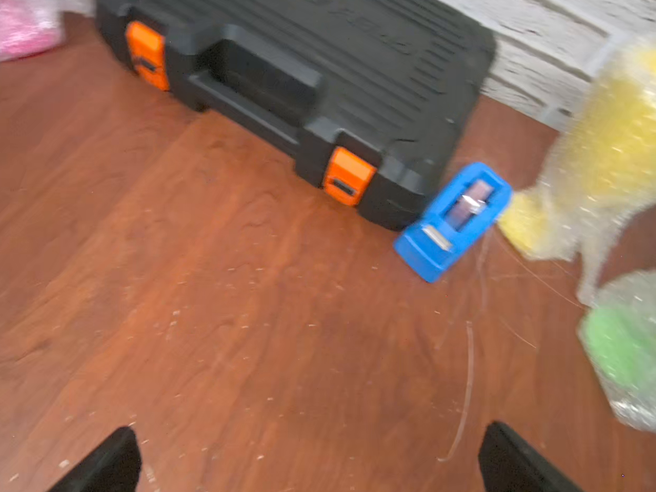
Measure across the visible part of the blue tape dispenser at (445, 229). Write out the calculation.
True span ≈ 12.1 cm
Endpoints: (410, 266), (497, 175)
Span in pixels = √((497 − 410)² + (266 − 175)²) = 126 px
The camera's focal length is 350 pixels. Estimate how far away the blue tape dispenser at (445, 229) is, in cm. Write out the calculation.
Distance = focal length × true span / span in pixels = 350 × 12.1 / 126 = 33.6 cm
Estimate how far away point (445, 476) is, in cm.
26.3
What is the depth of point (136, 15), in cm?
32.1
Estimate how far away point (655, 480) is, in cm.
28.8
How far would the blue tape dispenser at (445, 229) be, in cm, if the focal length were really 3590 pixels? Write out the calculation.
Distance = focal length × true span / span in pixels = 3590 × 12.1 / 126 = 344.8 cm
